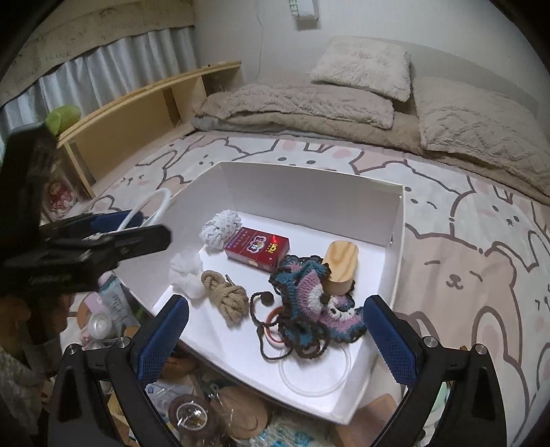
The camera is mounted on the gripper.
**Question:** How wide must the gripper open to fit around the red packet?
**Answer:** 2.3 inches.

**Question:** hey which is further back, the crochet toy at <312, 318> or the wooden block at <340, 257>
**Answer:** The wooden block.

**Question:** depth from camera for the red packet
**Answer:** 12.4 inches.

